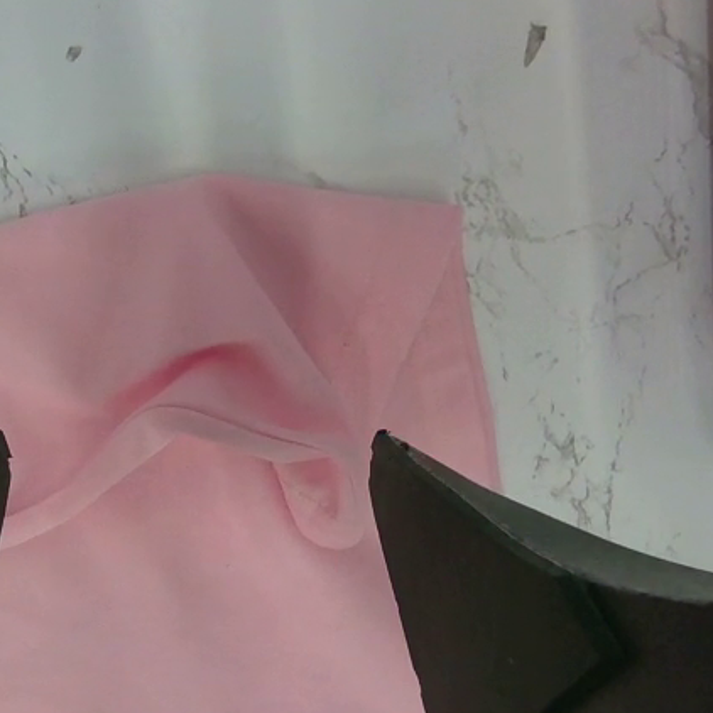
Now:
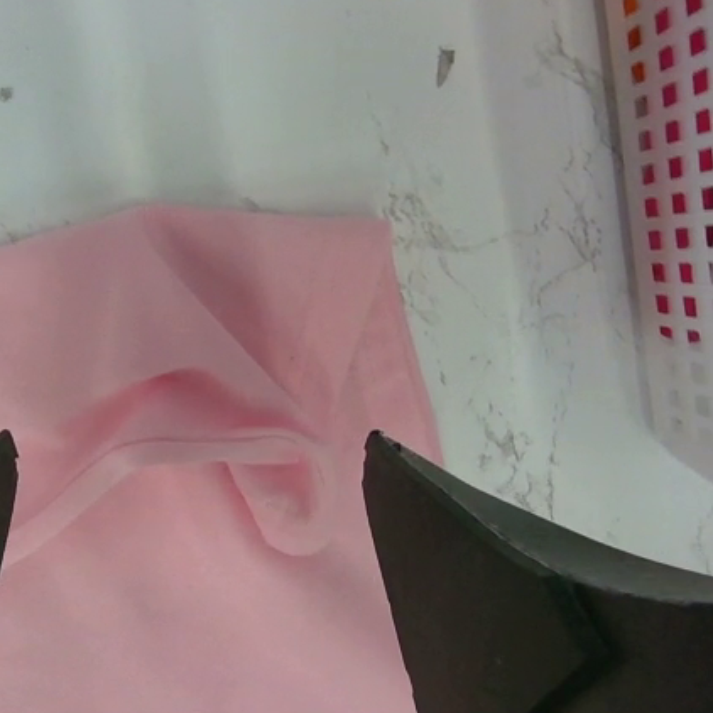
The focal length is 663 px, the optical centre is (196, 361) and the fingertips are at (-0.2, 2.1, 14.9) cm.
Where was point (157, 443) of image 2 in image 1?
[197, 417]
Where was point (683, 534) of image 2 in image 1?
out of view
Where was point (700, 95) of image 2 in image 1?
out of view
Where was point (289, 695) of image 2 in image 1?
[317, 684]
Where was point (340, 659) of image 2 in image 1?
[369, 654]
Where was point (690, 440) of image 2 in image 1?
out of view
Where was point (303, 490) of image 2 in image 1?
[341, 481]
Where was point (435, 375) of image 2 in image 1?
[496, 370]
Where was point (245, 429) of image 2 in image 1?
[287, 413]
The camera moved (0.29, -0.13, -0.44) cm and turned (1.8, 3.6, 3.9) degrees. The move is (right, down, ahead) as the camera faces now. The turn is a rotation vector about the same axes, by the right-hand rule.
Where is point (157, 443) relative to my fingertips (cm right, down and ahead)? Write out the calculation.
In image 1: (197, 417)
Lens distortion: small, but the parallax is too slight for a reliable depth
Depth by eye ≈ 20.3 cm
Right of the camera = (x - centre x) · depth / focal length = (157 - 196) · 20.3 / 663 = -1.2 cm
Down from the camera = (y - centre y) · depth / focal length = (443 - 361) · 20.3 / 663 = 2.5 cm
Offset = (right, down, depth) - fingertips = (-1.2, 2.5, 20.3) - (-0.2, 2.1, 14.9) = (-1.0, 0.4, 5.4) cm
Is that point where the fingertips would close? no
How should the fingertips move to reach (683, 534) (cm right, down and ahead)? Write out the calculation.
In image 1: out of view, so can't triangulate
Depth by eye ≈ 24.8 cm
Right of the camera ≈ 18.5 cm
Down from the camera ≈ 6.6 cm
Offset = (right, down, depth) - fingertips = (18.5, 6.6, 24.8) - (-0.2, 2.1, 14.9) = (18.7, 4.5, 9.9) cm
Is that point where the fingertips would close? no
